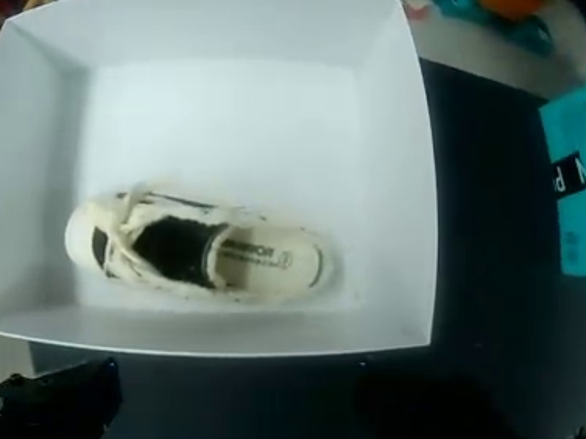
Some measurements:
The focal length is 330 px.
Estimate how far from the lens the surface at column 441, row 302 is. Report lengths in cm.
I'd estimate 37.5 centimeters.
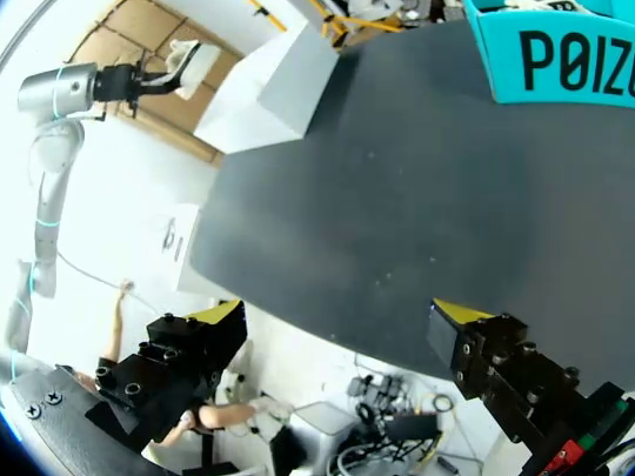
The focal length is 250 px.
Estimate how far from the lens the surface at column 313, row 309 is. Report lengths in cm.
I'd estimate 37.4 centimeters.
